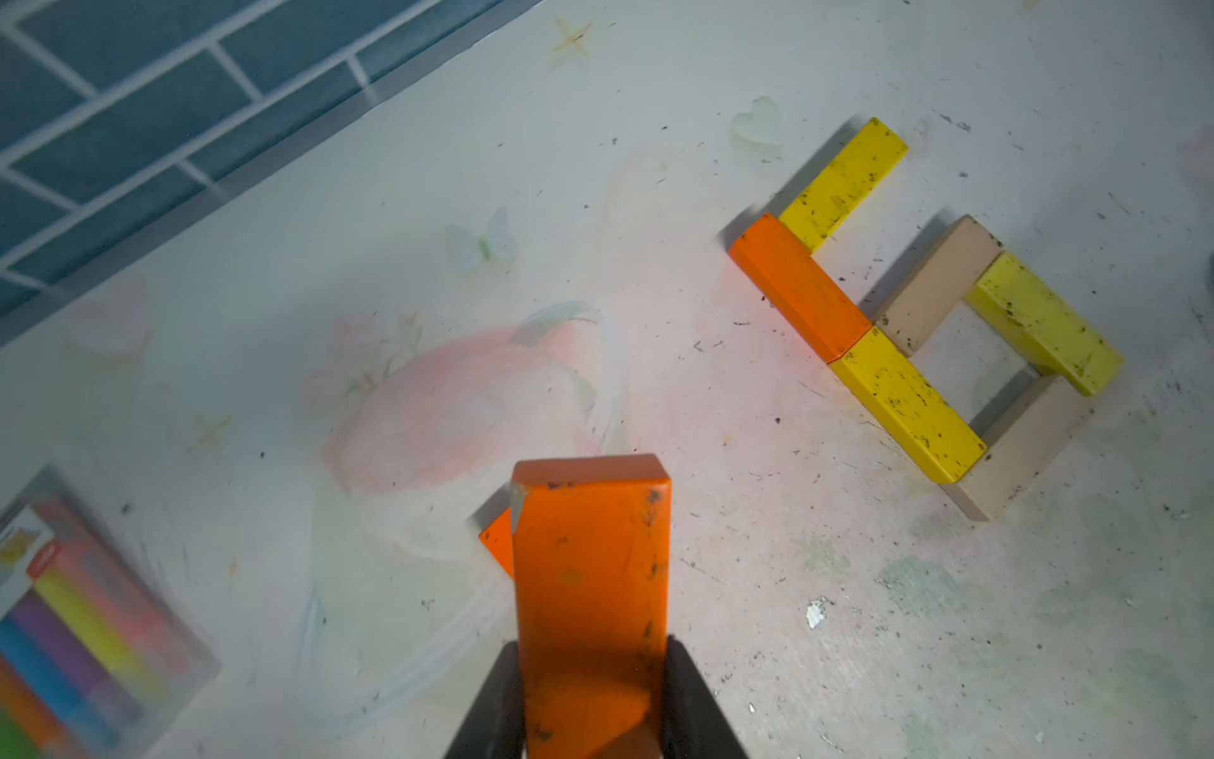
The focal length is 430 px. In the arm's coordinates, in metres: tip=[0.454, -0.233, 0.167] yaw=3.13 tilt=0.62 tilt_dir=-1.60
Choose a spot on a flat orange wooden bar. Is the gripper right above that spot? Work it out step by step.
Flat orange wooden bar: at (592, 558)
Spot straight below the gripper: (594, 644)
Gap right in the picture ≈ -0.001 m
Gap up in the picture ≈ 0.021 m
Picture right, in the arm's axes = (cos(yaw), sin(yaw)) = (cos(3.13), sin(3.13)) = (-1.000, 0.012)
Picture up, in the arm's axes = (-sin(yaw), cos(yaw)) = (-0.012, -1.000)
Move = gap right × picture right + gap up × picture up = -0.001 × (-1.000, 0.012) + 0.021 × (-0.012, -1.000) = (0.001, -0.021) m
New position = tip + move = (0.454, -0.233) + (0.001, -0.021) = (0.455, -0.254) m
Distance to move = √(0.001² + (-0.021)²) = 0.021 m
Lined up (within 0.02 m)? 0.021 ≥ 0.02, so no
